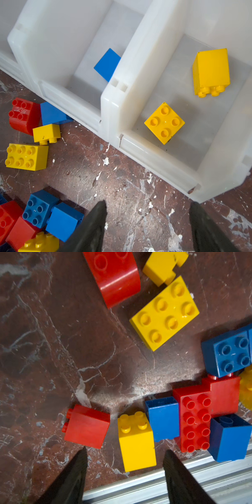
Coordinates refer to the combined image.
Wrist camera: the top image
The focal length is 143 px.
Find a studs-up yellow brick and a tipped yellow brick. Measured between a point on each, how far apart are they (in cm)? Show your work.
Studs-up yellow brick: pixel (164, 122), depth ≈ 15.2 cm
Tipped yellow brick: pixel (211, 70), depth ≈ 15.9 cm
Gap across the image ≈ 7.7 cm
Depth gap = 15.9 - 15.2 = 0.7 cm
Total distance = √(gap across the image² + depth gap²) = √(7.7² + 0.7²) = 7.7 cm
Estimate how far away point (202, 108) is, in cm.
18.8
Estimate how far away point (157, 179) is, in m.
0.192
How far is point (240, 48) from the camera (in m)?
0.168
